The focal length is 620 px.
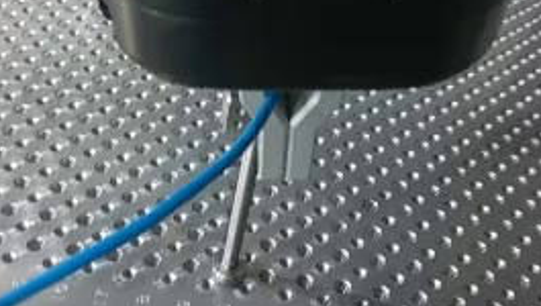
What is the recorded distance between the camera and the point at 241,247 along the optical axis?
1.095ft

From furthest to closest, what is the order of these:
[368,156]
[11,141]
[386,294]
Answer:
[368,156], [11,141], [386,294]

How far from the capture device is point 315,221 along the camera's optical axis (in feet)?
1.17

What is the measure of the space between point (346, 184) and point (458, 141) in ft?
0.32

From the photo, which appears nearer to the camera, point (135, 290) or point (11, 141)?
point (135, 290)

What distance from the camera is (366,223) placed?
0.36 meters

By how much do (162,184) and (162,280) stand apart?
2.54 inches

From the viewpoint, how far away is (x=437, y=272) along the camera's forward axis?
345mm

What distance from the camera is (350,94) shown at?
445 millimetres

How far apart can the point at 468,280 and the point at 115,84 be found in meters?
0.25

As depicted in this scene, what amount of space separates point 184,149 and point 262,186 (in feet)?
0.18

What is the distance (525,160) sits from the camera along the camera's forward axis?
425 mm

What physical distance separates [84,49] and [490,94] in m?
0.30

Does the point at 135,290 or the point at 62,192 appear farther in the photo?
the point at 62,192

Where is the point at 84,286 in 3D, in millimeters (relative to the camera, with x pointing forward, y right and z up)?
(301, -91, -65)

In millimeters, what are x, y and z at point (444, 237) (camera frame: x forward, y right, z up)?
(364, 99, -49)

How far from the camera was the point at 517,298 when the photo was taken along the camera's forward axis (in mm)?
341

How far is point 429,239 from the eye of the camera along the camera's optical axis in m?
0.36

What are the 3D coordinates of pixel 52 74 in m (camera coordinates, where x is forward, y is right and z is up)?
(0.410, -0.147, 0.053)

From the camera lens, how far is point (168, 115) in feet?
1.31

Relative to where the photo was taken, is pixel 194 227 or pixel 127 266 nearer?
pixel 127 266

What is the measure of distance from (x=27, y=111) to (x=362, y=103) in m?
0.23

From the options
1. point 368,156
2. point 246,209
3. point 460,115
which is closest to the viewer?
point 246,209
